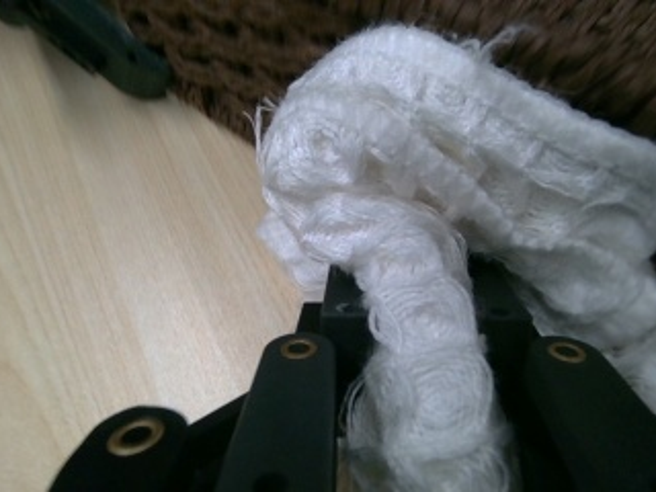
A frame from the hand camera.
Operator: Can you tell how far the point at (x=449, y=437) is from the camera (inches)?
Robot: 2.5 inches
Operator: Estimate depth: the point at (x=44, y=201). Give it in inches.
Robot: 6.1 inches
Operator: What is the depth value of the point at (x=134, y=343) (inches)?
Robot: 5.0 inches
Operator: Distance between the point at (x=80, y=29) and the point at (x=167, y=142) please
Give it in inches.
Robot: 1.6 inches
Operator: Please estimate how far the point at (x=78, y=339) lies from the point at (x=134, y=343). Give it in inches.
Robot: 0.6 inches
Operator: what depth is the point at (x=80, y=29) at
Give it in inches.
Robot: 5.7 inches
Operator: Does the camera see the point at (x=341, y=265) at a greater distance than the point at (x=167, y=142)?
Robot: No
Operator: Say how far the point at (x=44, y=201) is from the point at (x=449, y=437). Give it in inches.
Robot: 6.0 inches
